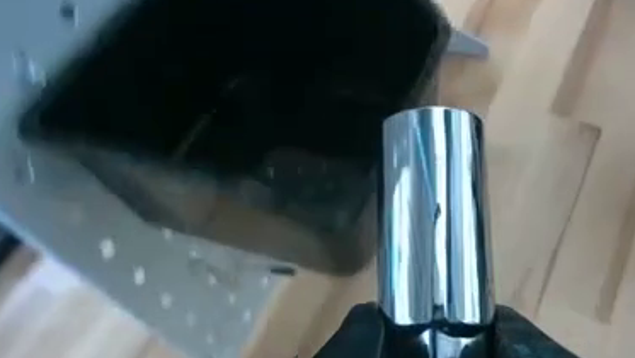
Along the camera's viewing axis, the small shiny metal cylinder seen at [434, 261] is 10 cm out.
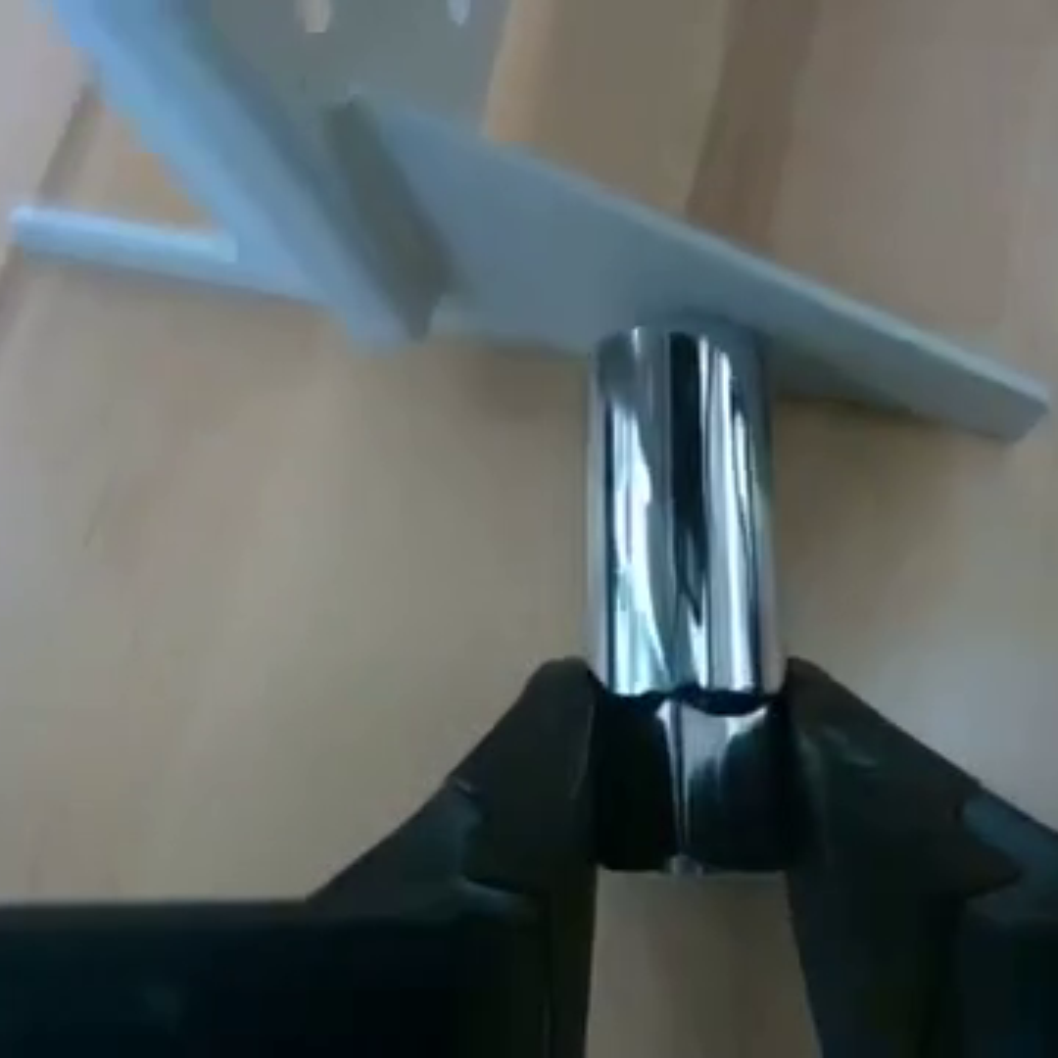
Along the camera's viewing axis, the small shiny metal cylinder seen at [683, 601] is 9 cm out.
